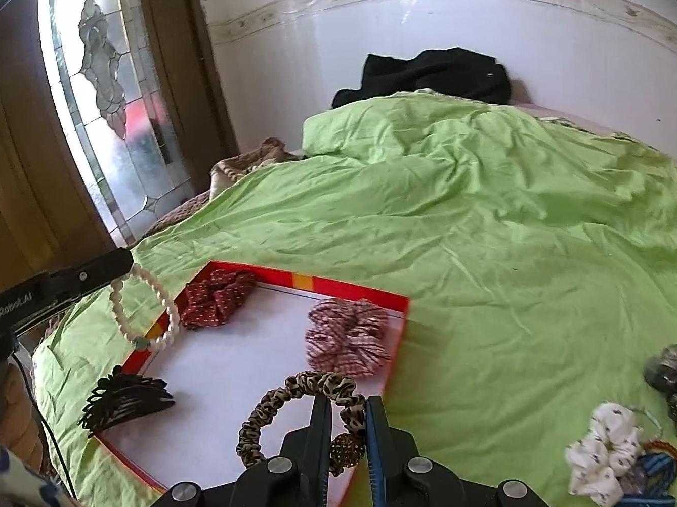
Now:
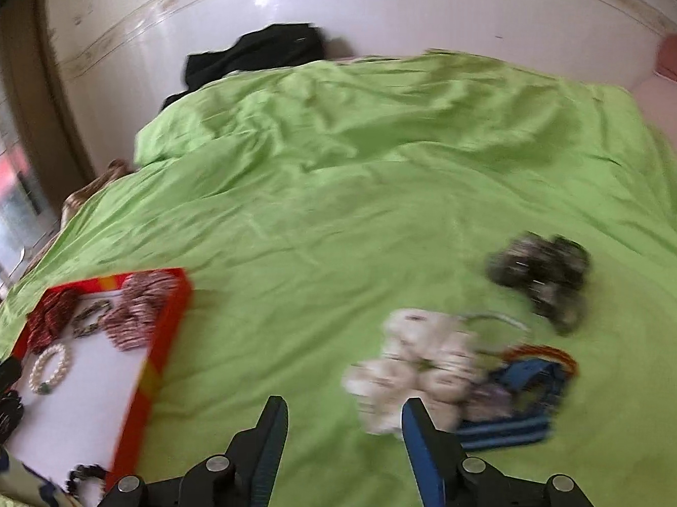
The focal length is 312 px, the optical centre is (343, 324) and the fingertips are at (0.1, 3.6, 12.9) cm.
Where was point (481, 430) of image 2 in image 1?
[633, 501]
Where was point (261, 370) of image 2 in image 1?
[490, 424]
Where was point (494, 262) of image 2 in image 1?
[651, 366]
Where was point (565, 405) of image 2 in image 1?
[670, 491]
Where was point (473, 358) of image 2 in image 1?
[637, 448]
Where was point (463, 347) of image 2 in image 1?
[636, 439]
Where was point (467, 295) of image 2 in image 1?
[629, 389]
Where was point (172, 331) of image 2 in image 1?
[396, 361]
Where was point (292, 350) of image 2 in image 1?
[514, 411]
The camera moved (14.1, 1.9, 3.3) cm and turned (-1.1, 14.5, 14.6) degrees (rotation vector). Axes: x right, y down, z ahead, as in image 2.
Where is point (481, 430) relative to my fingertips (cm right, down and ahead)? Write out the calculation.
Match in image 1: (633, 501)
Lens distortion: too large to triangulate
Depth by eye ≈ 16.3 cm
Right of the camera ≈ 8.1 cm
Down from the camera ≈ 6.3 cm
Offset = (right, down, depth) − fingertips = (8.1, 6.3, 16.3) − (0.1, 3.6, 12.9) = (8.0, 2.7, 3.4) cm
Would closing now pinch that exact spot? no
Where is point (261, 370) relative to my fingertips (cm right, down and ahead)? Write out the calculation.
Match in image 1: (490, 424)
Lens distortion: too large to triangulate
Depth by eye ≈ 23.3 cm
Right of the camera ≈ -6.3 cm
Down from the camera ≈ 3.5 cm
Offset = (right, down, depth) − fingertips = (-6.3, 3.5, 23.3) − (0.1, 3.6, 12.9) = (-6.4, -0.1, 10.4) cm
Would closing now pinch that exact spot? no
